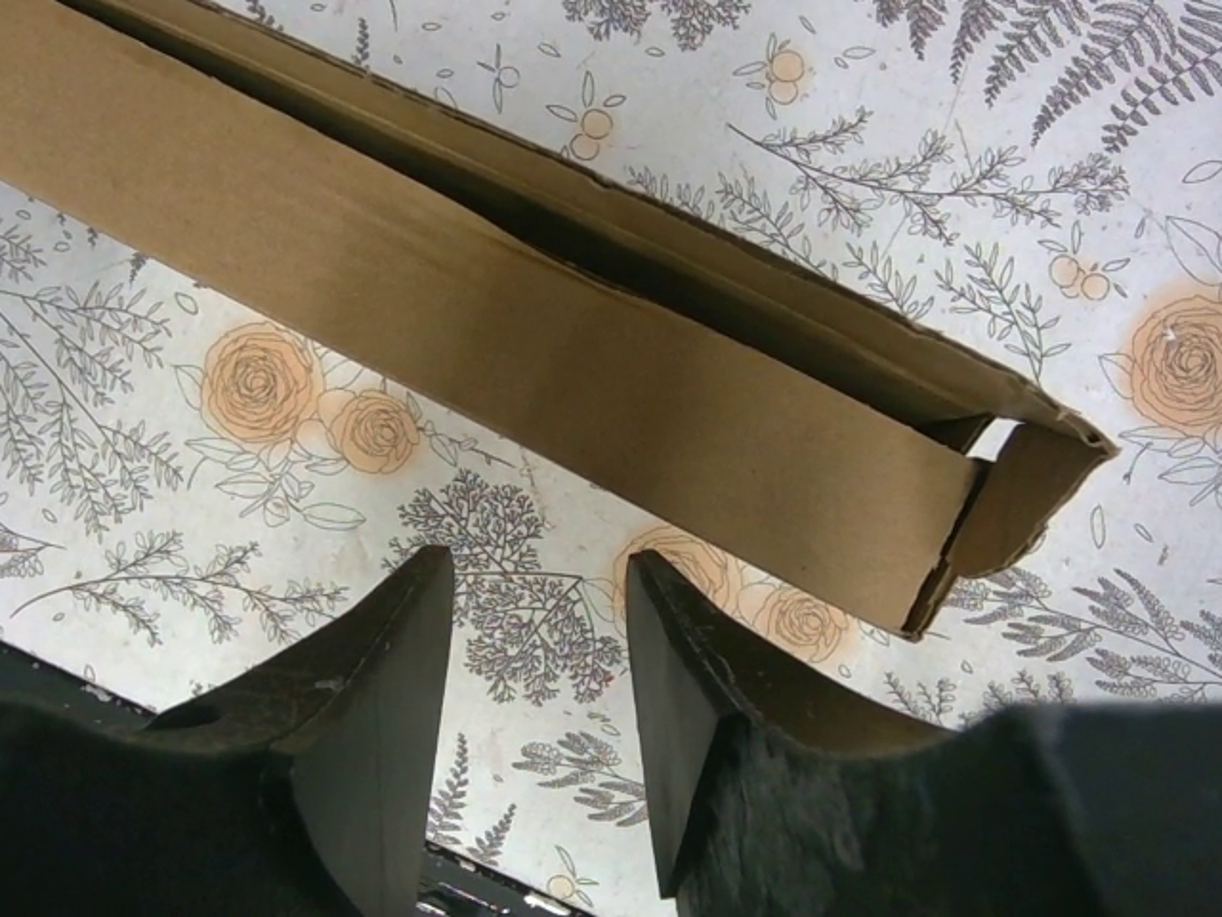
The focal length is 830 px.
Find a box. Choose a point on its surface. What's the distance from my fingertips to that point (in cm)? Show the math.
Where the fingertips would meet: pixel (538, 570), depth ≈ 14.9 cm
Box: pixel (728, 390), depth ≈ 12.6 cm
Forward = object depth - fingertip depth = 12.6 - 14.9 = -2.3 cm
Right of the fingertips ≈ 2.9 cm
Down from the fingertips ≈ -3.0 cm
Distance = √(forward² + right² + down²) = √((-2.3)² + 2.9² + (-3.0)²) = 4.8 cm
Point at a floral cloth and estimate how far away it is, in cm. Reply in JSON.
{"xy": [104, 467], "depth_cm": 27.0}
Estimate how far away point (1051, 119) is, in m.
0.249
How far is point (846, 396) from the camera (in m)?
0.137
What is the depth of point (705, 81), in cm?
25.5
